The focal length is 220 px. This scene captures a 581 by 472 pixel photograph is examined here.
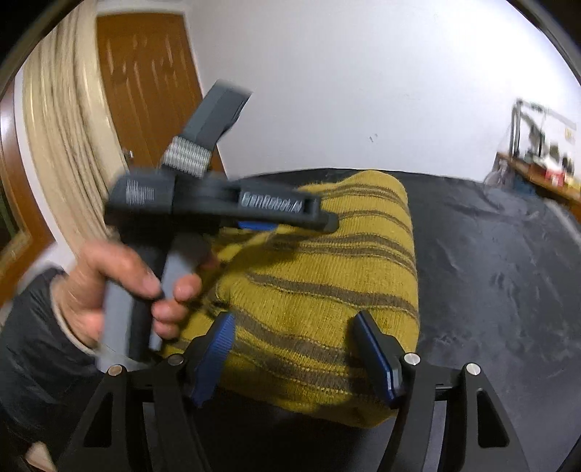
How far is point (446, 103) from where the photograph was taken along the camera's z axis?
68.8 cm

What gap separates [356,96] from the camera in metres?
0.831

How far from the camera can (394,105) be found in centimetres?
80.4

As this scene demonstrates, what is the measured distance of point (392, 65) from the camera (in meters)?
0.657

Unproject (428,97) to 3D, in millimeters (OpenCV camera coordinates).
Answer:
(612, -678, 704)

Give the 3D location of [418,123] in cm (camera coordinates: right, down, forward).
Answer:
(59.7, -59.0, 82.6)

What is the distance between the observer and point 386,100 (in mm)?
797

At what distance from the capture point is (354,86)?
79.4 cm

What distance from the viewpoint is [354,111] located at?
89.6cm

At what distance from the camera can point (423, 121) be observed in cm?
80.9

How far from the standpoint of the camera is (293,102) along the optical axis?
0.943 m
